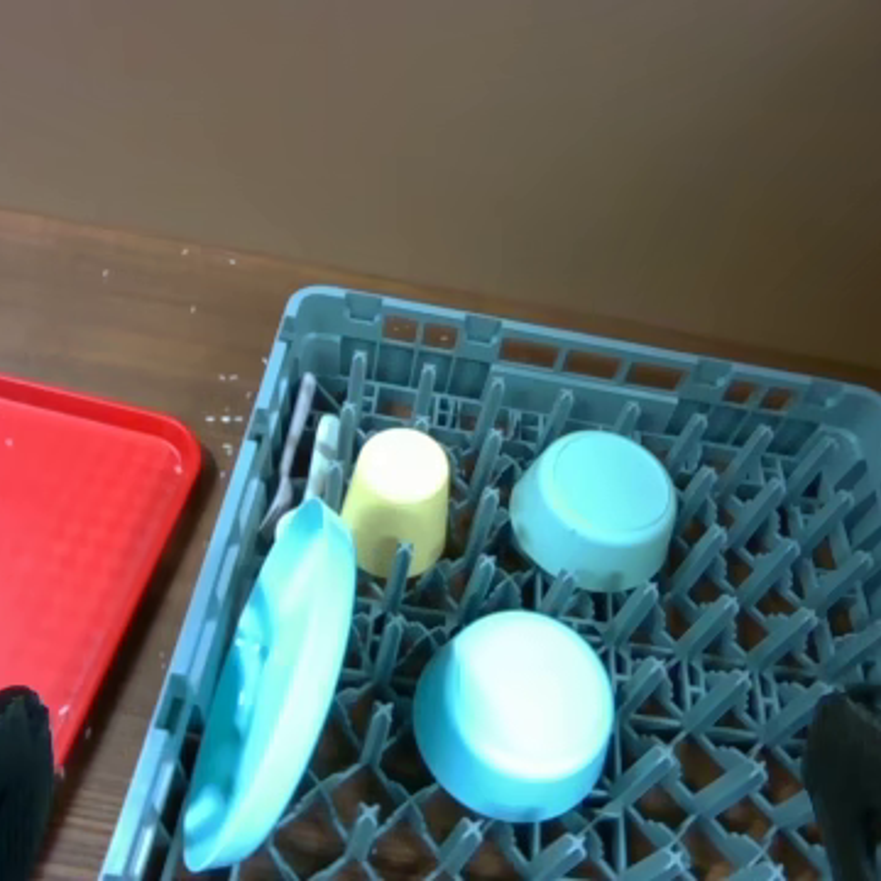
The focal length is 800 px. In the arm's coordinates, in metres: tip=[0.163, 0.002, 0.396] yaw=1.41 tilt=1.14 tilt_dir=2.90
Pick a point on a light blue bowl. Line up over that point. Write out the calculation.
Light blue bowl: at (515, 713)
Where the gripper would land: below the picture
Gap right in the picture ≈ 0.100 m
Gap up in the picture ≈ 0.130 m
Picture right, in the arm's axes = (cos(yaw), sin(yaw)) = (cos(1.41), sin(1.41)) = (0.160, 0.987)
Picture up, in the arm's axes = (-sin(yaw), cos(yaw)) = (-0.987, 0.160)
Move = gap right × picture right + gap up × picture up = 0.100 × (0.160, 0.987) + 0.130 × (-0.987, 0.160) = (-0.112, 0.120) m
New position = tip + move = (0.163, 0.002) + (-0.112, 0.120) = (0.051, 0.122) m
Length of the move = √((-0.112)² + 0.120²) = 0.164 m
Already lined up (within 0.02 m)? 0.164 ≥ 0.02, so no
